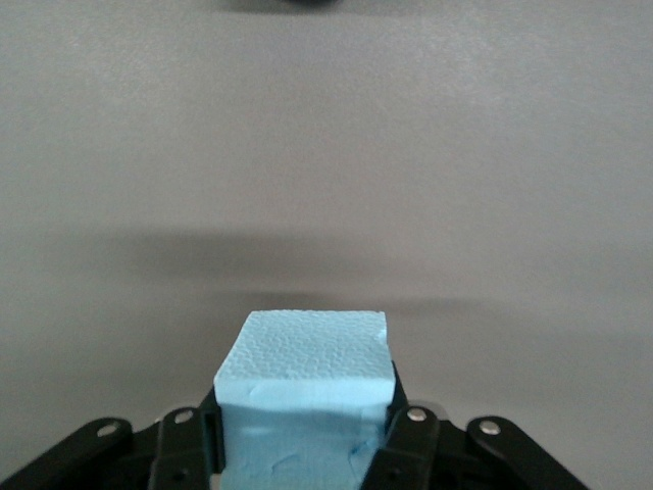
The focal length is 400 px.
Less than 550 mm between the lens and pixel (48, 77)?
yes
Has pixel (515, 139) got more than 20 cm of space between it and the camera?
yes
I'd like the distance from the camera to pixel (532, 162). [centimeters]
24.7 cm
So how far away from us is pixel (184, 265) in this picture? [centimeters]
27.0 cm
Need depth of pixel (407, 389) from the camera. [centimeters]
28.3 cm
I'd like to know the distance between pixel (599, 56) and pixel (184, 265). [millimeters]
292 mm
